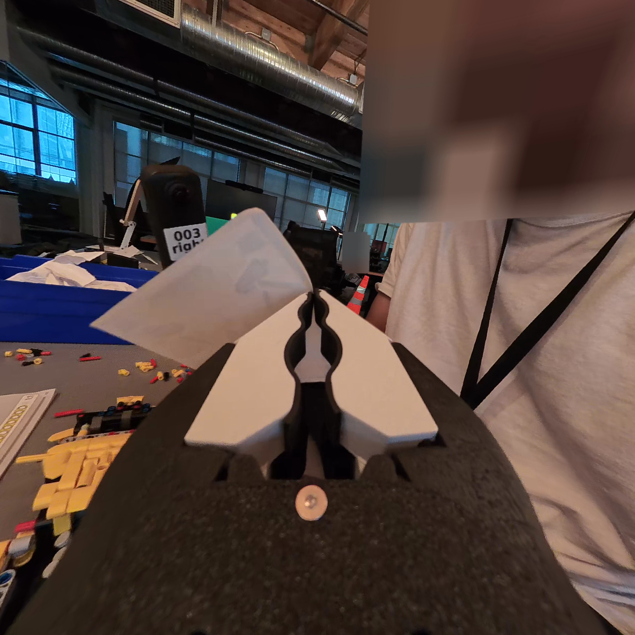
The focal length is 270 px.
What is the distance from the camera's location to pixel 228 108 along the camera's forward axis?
4375 mm

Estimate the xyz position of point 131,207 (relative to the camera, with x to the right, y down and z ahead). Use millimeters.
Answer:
(-907, -536, 1301)

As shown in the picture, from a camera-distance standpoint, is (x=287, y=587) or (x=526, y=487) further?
(x=526, y=487)

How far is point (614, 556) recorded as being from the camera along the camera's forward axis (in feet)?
0.749

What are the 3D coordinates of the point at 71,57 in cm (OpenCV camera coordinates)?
(-350.8, -370.6, 380.1)

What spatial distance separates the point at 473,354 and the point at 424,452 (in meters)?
0.267

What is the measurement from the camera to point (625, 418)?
19.8 centimetres

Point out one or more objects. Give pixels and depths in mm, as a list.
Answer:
- sheet [222,291]: 124 mm
- instruction booklet [21,419]: 283 mm
- blue bin [51,309]: 418 mm

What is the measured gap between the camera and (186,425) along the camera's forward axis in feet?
0.221

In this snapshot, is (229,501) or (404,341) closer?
(229,501)

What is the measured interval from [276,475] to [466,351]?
25.0 centimetres

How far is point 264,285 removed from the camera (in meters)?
0.128

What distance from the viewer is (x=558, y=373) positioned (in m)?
0.228

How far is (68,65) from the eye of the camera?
13.870 feet

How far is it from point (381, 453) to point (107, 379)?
1.455 ft

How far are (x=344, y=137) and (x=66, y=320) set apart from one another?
5567 mm

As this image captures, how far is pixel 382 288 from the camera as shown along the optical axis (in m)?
0.449

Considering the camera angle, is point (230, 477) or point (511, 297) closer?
point (230, 477)
